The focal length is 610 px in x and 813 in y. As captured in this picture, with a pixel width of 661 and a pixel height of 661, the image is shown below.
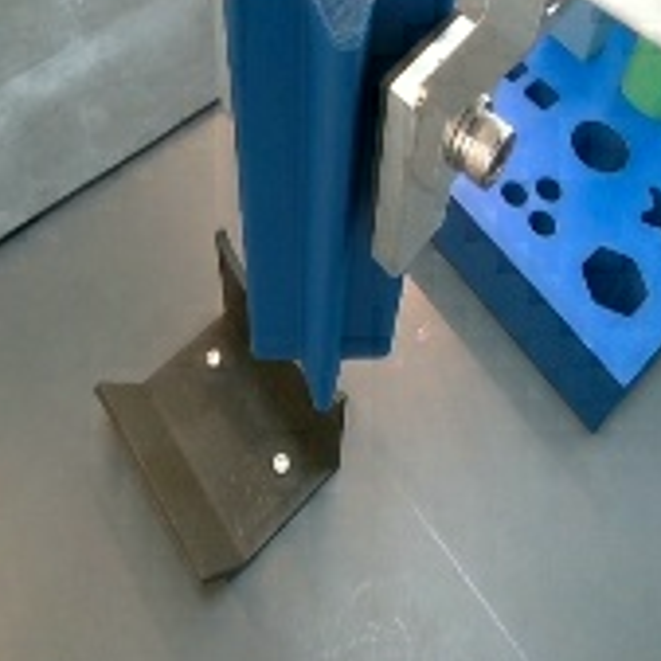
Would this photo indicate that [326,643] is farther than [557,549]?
No

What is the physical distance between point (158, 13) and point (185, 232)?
15.5cm

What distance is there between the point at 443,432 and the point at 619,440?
119 millimetres

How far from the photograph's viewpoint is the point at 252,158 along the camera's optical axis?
13.1 centimetres

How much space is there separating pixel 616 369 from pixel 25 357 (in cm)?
40.0

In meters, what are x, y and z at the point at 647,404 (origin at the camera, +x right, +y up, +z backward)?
(0.220, -0.038, -0.437)

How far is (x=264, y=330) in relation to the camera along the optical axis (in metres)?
0.166

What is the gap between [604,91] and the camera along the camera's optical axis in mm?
496

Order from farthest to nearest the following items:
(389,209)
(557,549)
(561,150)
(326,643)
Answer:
1. (561,150)
2. (557,549)
3. (326,643)
4. (389,209)

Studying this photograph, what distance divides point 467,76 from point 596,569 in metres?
0.349

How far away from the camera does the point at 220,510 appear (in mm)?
385

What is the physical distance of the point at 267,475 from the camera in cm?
39.6

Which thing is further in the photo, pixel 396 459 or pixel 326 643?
pixel 396 459

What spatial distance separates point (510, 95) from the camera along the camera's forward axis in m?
0.490

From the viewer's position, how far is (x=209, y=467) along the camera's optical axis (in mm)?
396

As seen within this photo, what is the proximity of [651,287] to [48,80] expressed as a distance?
0.466m

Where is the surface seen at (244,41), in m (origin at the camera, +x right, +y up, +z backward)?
(-0.017, 0.042, -0.114)

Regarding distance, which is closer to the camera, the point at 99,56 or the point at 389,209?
the point at 389,209

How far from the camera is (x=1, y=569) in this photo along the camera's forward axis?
370 mm

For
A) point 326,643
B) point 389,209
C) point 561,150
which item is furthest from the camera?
point 561,150

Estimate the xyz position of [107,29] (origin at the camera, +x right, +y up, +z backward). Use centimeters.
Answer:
(-18.8, 19.1, -49.2)

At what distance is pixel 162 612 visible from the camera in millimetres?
366

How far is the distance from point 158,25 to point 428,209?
462mm
